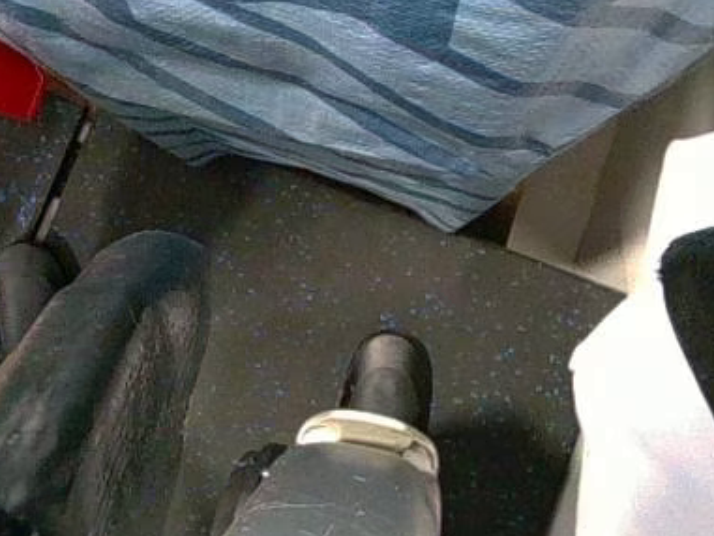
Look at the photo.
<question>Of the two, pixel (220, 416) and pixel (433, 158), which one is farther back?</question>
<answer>pixel (220, 416)</answer>
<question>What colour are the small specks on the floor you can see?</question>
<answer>Blue</answer>
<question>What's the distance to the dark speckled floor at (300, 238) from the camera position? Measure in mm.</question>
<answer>640</answer>
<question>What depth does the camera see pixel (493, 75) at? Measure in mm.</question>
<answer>271</answer>
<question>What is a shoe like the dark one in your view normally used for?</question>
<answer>It is worn on the foot to protect it while walking.</answer>
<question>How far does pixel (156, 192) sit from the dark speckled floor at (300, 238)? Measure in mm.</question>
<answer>131</answer>
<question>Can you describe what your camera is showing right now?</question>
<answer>I'm looking down at a dark speckled floor with a wavy-striped fabric-like surface at the top, dark-clad legs and a dark shoe below, and something bright white on the right.</answer>
